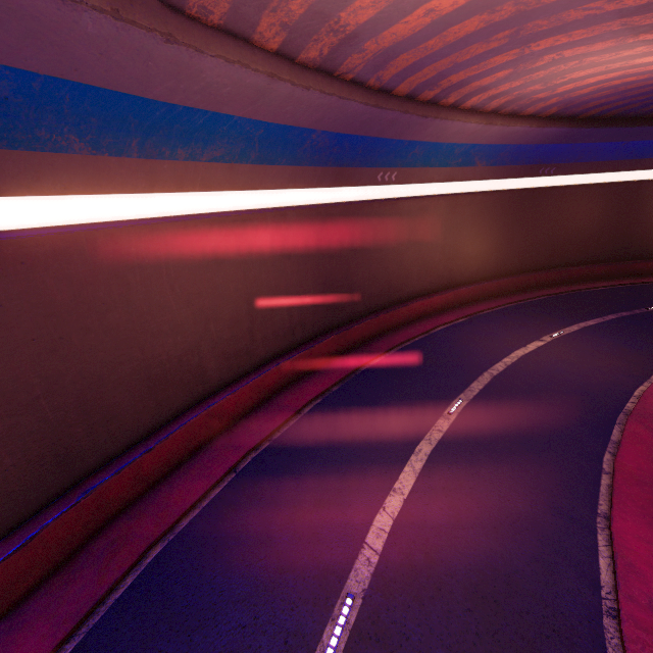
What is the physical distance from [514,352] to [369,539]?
12.9m

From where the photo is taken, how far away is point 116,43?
5.82m

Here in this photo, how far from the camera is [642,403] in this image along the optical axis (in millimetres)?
12273

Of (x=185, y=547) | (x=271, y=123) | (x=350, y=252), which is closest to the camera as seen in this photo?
(x=185, y=547)

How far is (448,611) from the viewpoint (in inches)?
265

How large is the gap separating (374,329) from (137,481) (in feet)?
44.9

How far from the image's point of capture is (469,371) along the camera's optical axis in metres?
15.4

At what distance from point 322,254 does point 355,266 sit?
257cm

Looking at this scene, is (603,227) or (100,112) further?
(603,227)

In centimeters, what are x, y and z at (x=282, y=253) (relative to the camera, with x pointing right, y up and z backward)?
(-191, 314, -1403)

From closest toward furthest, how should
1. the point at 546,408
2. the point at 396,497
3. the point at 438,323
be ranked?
the point at 396,497 < the point at 546,408 < the point at 438,323

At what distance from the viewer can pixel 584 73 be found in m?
13.3

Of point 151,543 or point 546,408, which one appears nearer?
point 151,543

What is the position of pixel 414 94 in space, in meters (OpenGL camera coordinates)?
(3.48, 9.16, -12.89)

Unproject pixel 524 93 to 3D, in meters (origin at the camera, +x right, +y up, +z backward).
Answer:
(9.15, 10.74, -15.05)

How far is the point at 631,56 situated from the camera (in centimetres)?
1148

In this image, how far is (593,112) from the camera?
19.2 meters

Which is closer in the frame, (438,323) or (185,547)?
(185,547)

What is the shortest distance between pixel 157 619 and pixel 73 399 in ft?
17.8

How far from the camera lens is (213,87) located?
7902 mm

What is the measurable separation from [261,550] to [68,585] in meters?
4.39

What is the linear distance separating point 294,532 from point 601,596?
22.3ft

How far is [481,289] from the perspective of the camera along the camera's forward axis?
24.5 meters
